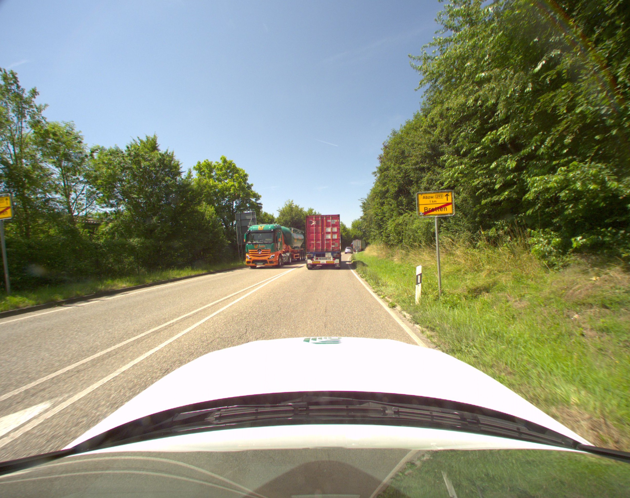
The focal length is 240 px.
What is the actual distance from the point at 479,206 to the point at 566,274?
12.9ft

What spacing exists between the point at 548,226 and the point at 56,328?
40.6 ft

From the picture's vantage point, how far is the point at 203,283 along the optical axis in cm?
1071

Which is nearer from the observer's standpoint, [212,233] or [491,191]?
[491,191]

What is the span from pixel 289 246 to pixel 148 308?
1815 cm

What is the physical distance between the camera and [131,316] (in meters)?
5.44

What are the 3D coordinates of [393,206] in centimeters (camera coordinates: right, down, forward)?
(565, -309, 1802)

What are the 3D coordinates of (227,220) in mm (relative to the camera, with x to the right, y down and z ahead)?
(-10836, -3138, 27907)

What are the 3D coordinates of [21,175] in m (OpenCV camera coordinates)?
(-11.31, -2.69, 8.96)

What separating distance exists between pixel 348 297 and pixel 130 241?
14.3 meters

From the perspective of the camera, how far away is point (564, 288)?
187 inches

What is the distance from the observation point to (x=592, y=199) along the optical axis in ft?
17.5

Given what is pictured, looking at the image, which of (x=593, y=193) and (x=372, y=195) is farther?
(x=372, y=195)

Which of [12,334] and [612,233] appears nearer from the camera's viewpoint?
[12,334]

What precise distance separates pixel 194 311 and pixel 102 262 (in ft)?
33.4

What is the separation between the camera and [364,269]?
42.8 ft

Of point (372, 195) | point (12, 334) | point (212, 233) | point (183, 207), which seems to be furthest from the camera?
point (372, 195)

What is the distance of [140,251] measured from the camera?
1437 centimetres

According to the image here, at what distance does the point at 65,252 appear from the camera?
1025cm

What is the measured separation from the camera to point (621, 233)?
196 inches

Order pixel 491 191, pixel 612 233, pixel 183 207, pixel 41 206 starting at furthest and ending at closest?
pixel 183 207
pixel 41 206
pixel 491 191
pixel 612 233

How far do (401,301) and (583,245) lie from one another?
4.50 metres

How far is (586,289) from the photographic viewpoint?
433 cm
